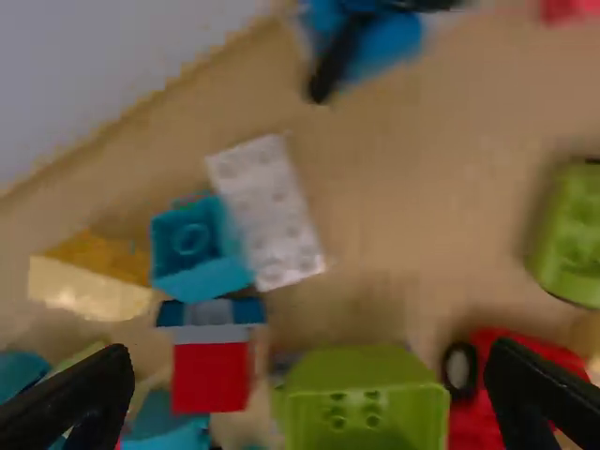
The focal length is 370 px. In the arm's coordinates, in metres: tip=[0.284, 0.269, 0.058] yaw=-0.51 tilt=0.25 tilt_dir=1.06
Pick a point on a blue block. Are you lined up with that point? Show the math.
Blue block: at (199, 262)
Spot straight below the gripper: (309, 275)
Error right in the image ≈ -0.044 m
Error up in the image ≈ 0.011 m
Image right, in the arm's axes = (cos(yaw), sin(yaw)) = (cos(-0.51), sin(-0.51)) = (0.873, -0.488)
Image up, in the arm's axes = (-sin(yaw), cos(yaw)) = (0.488, 0.873)
Move = error right · image right + error up · image up = -0.044 · (0.873, -0.488) + 0.011 · (0.488, 0.873) = (-0.033, 0.031) m
Goal = tip + move = (0.284, 0.269) + (-0.033, 0.031) = (0.251, 0.300) m
Length of the move = √((-0.033)² + 0.031²) = 0.045 m
Lined up (within 0.02 m)? 0.045 ≥ 0.02, so no
